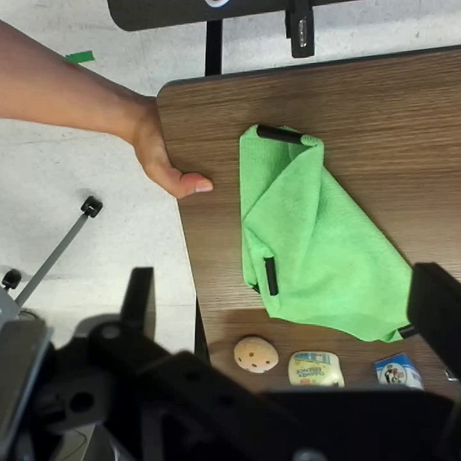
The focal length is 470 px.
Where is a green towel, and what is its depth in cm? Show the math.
Location: (317, 247)
Edges: (242, 233), (381, 233)
Span in the image = 381 - 242 = 139 px
Physical span ≈ 14.7 cm
Depth = focal length · physical span / span in the image = 470 · 14.7 / 139 = 49.7 cm
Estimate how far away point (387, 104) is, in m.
0.429
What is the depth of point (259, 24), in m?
1.073
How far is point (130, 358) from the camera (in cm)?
10.3
